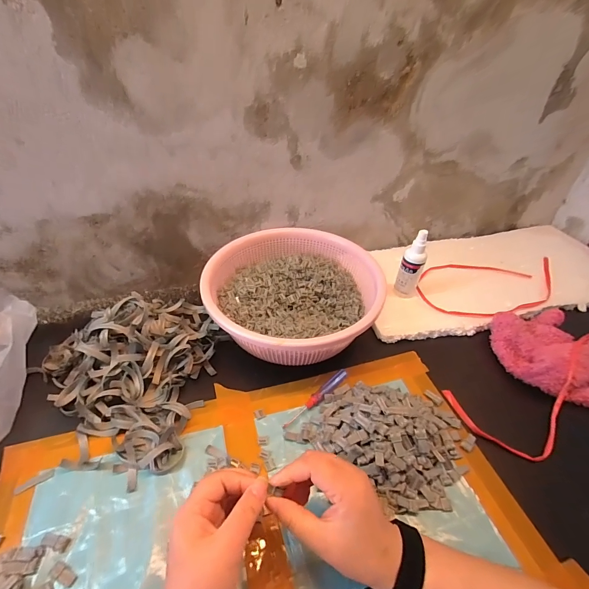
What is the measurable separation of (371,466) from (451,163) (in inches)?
21.44

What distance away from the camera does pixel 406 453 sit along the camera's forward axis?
0.376 metres

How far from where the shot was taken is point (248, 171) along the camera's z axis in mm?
532

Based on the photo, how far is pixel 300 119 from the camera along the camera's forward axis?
50.3 centimetres

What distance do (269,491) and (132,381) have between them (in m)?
0.257

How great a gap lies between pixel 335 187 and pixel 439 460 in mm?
455

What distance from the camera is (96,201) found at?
492mm

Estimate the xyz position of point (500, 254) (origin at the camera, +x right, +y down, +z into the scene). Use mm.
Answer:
(421, -82, 673)

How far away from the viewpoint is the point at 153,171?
0.495m

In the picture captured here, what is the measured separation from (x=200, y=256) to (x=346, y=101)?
35.4 cm

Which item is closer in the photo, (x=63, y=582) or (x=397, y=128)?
(x=63, y=582)

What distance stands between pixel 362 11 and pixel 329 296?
1.311ft

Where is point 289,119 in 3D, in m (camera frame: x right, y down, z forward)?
(-0.008, -0.265, 0.498)

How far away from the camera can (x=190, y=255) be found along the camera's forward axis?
599 millimetres

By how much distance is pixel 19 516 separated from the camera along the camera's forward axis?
1.138 ft

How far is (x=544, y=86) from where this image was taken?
556 millimetres

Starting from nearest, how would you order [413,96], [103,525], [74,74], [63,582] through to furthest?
[63,582], [103,525], [74,74], [413,96]

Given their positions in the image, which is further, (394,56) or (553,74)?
(553,74)

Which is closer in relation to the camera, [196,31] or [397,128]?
[196,31]

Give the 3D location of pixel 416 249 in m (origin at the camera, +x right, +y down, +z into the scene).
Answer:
(0.198, -0.073, 0.537)

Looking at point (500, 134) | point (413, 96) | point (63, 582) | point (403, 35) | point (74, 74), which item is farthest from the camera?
point (500, 134)

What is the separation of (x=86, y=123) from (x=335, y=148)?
1.184 feet

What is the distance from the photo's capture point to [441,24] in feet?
1.528
